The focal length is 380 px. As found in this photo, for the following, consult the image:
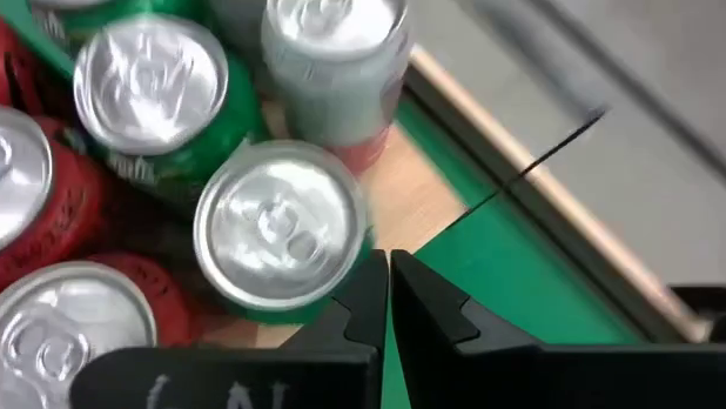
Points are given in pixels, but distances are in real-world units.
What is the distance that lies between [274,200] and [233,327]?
0.146m

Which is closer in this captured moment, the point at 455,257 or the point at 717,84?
the point at 455,257

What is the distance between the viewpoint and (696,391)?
0.036m

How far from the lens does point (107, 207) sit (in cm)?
14.2

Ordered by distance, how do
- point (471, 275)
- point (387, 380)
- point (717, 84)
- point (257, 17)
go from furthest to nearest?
point (717, 84), point (471, 275), point (387, 380), point (257, 17)

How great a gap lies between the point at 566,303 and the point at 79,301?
11.98 inches

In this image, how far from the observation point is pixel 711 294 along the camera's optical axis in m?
0.294

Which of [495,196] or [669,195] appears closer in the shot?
[495,196]

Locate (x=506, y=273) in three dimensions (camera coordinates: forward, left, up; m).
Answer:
(0.295, -0.111, -0.053)

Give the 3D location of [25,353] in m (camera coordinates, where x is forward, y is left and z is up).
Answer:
(0.113, 0.102, -0.045)

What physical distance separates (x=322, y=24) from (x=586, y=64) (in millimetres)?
1549

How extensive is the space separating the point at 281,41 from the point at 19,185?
10.3 cm

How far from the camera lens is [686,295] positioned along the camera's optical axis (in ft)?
0.981

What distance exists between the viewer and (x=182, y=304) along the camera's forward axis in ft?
0.418

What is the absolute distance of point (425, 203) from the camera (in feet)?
0.837

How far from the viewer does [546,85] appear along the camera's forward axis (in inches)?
53.04

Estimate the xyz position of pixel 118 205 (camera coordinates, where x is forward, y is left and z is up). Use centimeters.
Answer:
(15.0, 9.8, 0.0)

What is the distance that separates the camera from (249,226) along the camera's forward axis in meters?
0.102

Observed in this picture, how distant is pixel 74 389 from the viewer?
3.4 centimetres

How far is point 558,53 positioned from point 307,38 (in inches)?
59.91

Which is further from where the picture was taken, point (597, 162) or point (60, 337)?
point (597, 162)

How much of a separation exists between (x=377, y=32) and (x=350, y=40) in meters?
0.011

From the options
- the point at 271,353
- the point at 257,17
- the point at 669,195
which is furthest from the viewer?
the point at 669,195
